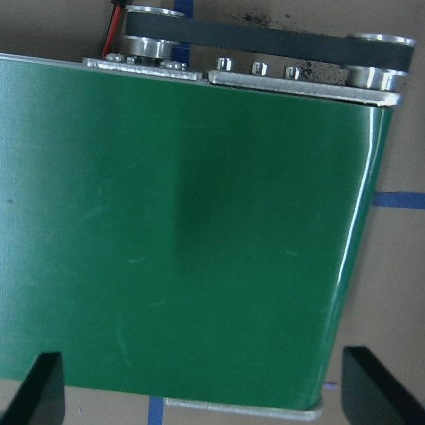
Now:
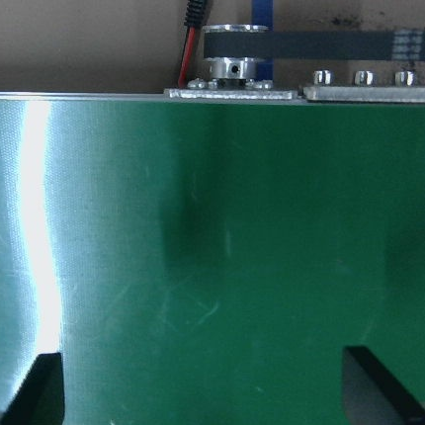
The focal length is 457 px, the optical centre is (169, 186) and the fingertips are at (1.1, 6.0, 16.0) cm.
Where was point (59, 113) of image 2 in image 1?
out of view
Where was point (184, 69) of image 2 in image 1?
[107, 45]
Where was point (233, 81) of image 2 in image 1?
[150, 60]
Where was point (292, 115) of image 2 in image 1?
[193, 93]
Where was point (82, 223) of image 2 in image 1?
[0, 175]
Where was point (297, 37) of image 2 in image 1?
[210, 26]
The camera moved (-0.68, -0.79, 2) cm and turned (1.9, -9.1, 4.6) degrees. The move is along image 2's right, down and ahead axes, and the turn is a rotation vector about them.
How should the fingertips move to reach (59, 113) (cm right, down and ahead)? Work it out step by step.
Match in image 1: out of view, so can't triangulate
Estimated depth ≈ 17.9 cm
Right of the camera = (x − centre x) × depth ÷ focal length = (59 − 169) × 17.9 ÷ 457 = -4.3 cm
Down from the camera = (y − centre y) × depth ÷ focal length = (113 − 186) × 17.9 ÷ 457 = -2.9 cm
From the fingertips = (right, down, depth) − fingertips = (-4.3, -2.9, 17.9) − (1.1, 6.0, 16.0) = (-5.4, -8.9, 1.9) cm
Would closing now pinch that exact spot? no
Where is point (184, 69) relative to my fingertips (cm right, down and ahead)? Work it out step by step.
Match in image 1: (107, 45)
Lens distortion: small
With the camera's turn undone = (107, 45) rotated by (-1.9, 9.1, -4.6) degrees = (170, 65)
Shift in x = 170 − 184 = -14 px
Pixels from centre = 170 − 169 = 1 px
Depth = (focal length × move right − pixels from centre × move ahead) ÷ shift = (457 × (-0.68) − 1 × 2) ÷ (-14) = (-310.76 − 2) ÷ (-14) = -312.76 ÷ (-14) = 22.3 cm
Right of the camera = (x − centre x) × depth ÷ focal length = (184 − 169) × 22.3 ÷ 457 = 0.7 cm
Down from the camera = (y − centre y) × depth ÷ focal length = (69 − 186) × 22.3 ÷ 457 = -5.7 cm
From the fingertips = (right, down, depth) − fingertips = (0.7, -5.7, 22.3) − (1.1, 6.0, 16.0) = (-0.4, -11.7, 6.3) cm
Would closing now pinch that exact spot? no
